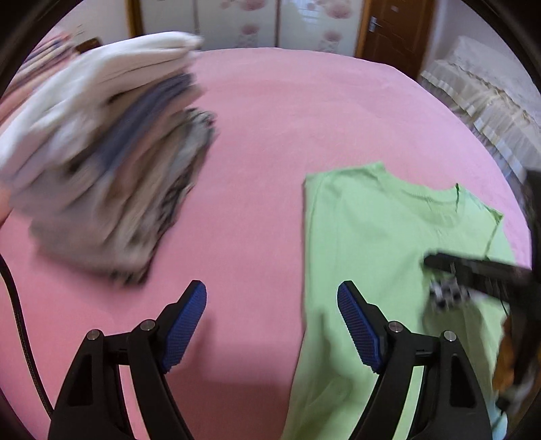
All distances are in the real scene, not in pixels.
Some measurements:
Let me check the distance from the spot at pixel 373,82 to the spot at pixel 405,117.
269 mm
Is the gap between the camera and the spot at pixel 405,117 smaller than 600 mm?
Yes
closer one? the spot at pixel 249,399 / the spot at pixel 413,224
The spot at pixel 249,399
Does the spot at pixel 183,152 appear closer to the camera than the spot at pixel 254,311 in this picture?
No
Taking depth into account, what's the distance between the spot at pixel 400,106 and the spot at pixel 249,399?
661 mm
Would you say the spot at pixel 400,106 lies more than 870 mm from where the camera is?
No
